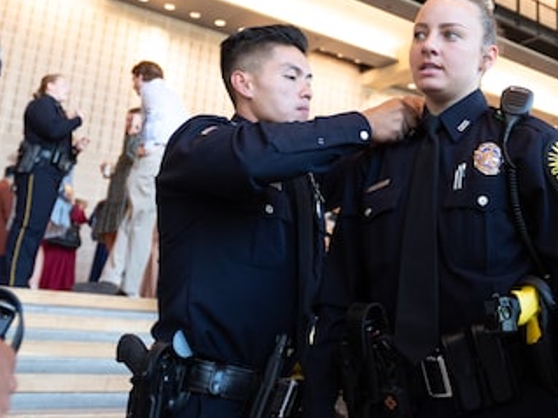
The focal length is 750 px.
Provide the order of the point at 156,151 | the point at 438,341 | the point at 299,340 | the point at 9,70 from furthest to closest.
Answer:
the point at 9,70 > the point at 156,151 > the point at 299,340 > the point at 438,341

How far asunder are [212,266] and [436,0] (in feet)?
3.17

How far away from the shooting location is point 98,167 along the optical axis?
1139 centimetres

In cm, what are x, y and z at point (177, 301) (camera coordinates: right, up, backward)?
(-25, -23, -212)

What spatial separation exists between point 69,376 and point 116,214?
295cm

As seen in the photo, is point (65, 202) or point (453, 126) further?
point (65, 202)

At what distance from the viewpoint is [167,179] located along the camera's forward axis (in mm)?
2200

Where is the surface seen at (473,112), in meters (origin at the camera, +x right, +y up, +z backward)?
(0.54, 0.27, -2.02)

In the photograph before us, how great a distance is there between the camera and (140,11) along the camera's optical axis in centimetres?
1178

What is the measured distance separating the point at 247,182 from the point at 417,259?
1.54 ft

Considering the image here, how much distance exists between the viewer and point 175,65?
39.4 feet

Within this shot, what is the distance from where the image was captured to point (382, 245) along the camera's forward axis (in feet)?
6.67

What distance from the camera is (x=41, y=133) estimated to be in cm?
629

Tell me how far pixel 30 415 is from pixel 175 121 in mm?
2812

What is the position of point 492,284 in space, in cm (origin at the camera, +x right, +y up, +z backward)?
(53, -18, -182)

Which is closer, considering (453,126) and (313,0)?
(453,126)

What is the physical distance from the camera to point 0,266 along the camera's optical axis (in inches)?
270

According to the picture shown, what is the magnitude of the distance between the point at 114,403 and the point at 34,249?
96.5 inches

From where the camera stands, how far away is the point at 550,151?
1.86 m

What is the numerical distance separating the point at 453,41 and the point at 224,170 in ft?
2.35

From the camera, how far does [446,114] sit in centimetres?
203

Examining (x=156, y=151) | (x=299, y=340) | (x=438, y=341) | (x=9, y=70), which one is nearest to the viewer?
(x=438, y=341)

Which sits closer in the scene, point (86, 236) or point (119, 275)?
point (119, 275)
